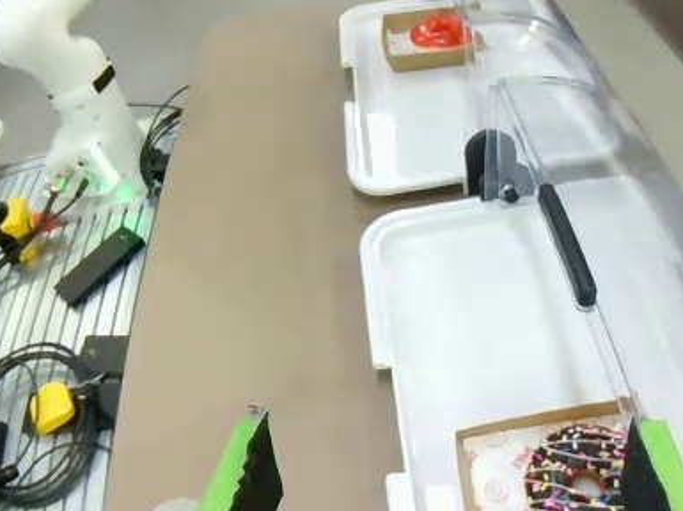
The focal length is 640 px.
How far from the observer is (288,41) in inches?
39.32

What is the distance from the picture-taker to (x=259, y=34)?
40.96 inches

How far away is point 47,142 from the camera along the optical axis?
2729mm

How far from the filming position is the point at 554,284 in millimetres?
577

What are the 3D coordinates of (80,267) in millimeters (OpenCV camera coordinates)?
(-403, 16, 938)

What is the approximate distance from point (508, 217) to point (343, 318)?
0.197 meters

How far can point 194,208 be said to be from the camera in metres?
0.767

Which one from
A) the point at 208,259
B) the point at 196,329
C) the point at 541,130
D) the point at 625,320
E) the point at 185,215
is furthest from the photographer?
the point at 185,215

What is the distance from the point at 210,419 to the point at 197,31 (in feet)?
9.456

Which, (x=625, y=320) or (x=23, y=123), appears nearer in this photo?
(x=625, y=320)

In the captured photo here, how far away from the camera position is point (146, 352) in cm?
62.9

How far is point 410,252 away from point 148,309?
0.936 ft

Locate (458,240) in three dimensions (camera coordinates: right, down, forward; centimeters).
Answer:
(11.6, -1.5, 63.3)

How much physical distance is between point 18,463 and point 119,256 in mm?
345

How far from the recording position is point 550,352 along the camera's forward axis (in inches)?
20.79

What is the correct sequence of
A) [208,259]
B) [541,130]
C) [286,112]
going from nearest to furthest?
[541,130] < [208,259] < [286,112]

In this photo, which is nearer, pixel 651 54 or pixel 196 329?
pixel 196 329

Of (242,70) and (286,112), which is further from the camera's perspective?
(242,70)

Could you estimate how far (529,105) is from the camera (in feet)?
1.597

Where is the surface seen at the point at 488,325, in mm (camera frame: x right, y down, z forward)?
(131, 63, 561)

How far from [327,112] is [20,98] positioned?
297.0 centimetres

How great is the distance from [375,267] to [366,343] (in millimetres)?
74

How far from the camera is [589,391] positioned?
495 millimetres
